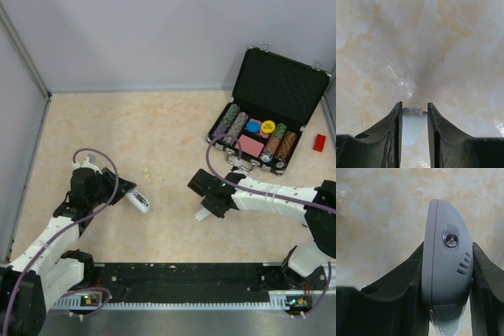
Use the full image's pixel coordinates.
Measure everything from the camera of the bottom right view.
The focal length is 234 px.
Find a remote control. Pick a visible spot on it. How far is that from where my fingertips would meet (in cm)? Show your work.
Where the fingertips would meet: pixel (449, 247), depth ≈ 14.9 cm
Remote control: pixel (446, 266), depth ≈ 9.5 cm
Forward = object depth − fingertip depth = 9.5 − 14.9 = -5.4 cm
Right of the fingertips ≈ -0.1 cm
Down from the fingertips ≈ 0.0 cm
Straight-line distance = √(forward² + right² + down²) = √((-5.4)² + (-0.1)² + 0.0²) = 5.4 cm
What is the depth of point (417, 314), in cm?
8.0
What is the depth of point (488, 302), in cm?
6.7
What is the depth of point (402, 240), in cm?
22.8
